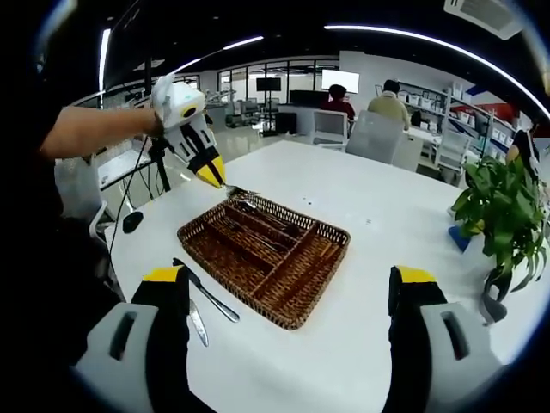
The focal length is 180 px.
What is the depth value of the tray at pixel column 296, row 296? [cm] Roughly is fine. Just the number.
32
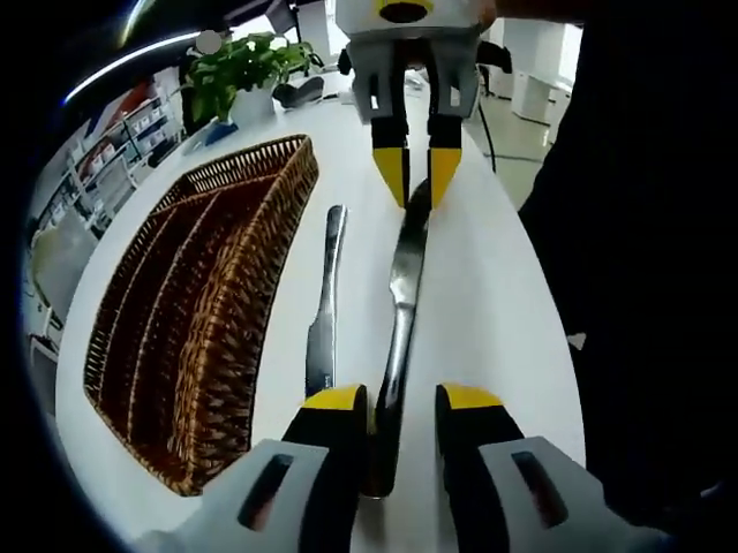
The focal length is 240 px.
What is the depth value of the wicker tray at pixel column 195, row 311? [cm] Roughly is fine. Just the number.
16
